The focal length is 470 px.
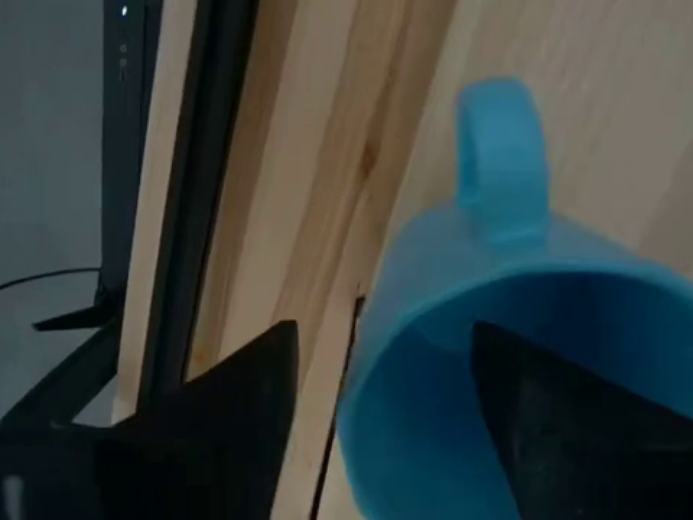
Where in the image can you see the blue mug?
(537, 289)

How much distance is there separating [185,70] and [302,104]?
4.5 cm

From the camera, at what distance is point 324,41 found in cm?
17.5

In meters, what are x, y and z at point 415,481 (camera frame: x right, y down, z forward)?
(0.016, 0.052, 0.109)

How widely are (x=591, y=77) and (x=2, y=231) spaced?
1.391m

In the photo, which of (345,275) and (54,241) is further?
(54,241)

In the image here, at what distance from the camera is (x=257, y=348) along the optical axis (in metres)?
0.088

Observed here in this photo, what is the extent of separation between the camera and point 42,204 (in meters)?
1.130

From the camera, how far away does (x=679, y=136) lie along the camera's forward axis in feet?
0.489

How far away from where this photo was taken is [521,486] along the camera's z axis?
8.3cm

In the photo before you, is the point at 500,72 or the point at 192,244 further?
the point at 192,244

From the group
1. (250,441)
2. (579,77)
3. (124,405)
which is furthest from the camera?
(124,405)

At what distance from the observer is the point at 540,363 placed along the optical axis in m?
0.081

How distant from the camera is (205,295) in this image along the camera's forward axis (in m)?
0.225

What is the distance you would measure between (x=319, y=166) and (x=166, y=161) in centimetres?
6.1

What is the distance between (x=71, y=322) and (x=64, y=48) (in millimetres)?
705

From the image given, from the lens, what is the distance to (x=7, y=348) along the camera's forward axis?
129.9 cm

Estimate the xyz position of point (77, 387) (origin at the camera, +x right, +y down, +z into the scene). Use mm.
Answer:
(-150, 71, 260)
